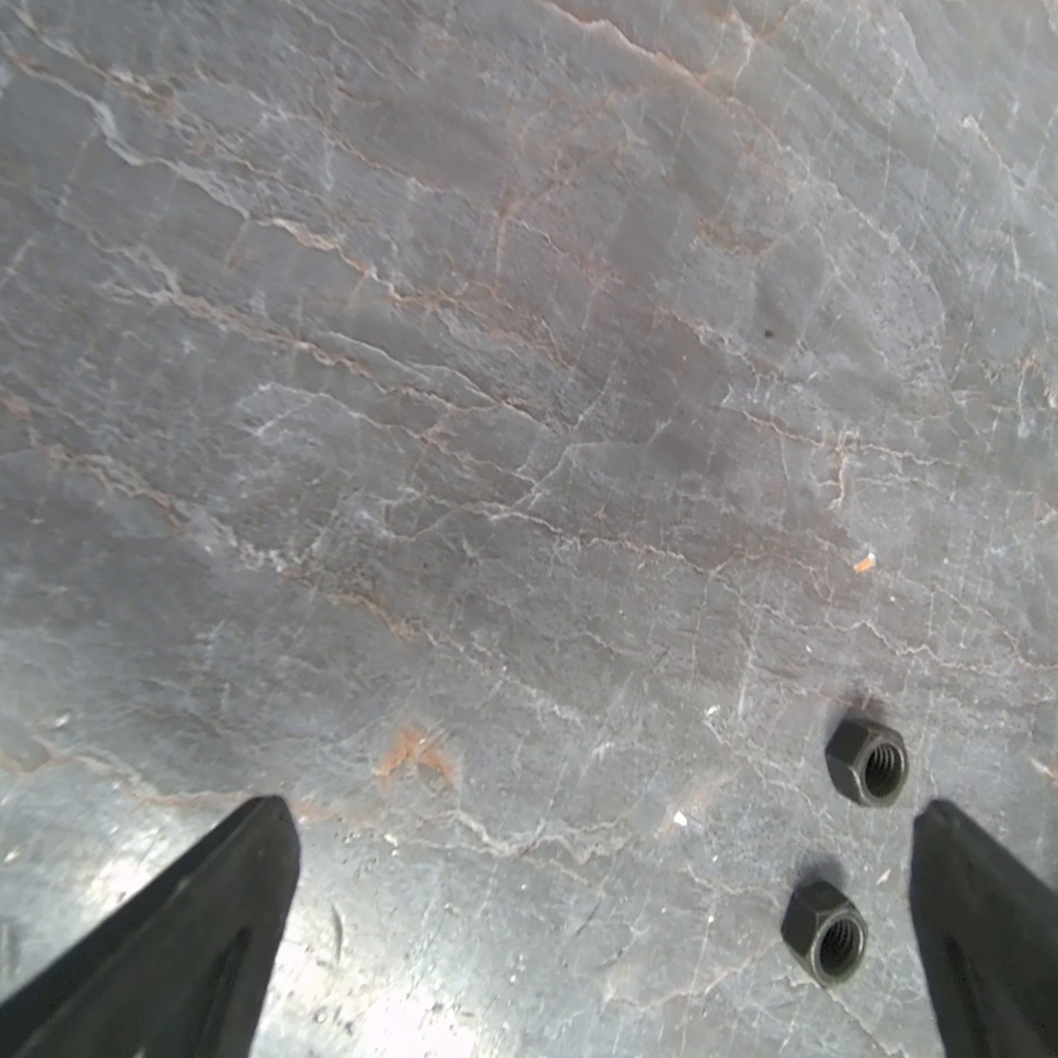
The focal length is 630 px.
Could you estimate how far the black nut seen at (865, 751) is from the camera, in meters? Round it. The camera is 0.18 m from the black nut seen at (865, 751).
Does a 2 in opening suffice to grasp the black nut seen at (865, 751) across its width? Yes
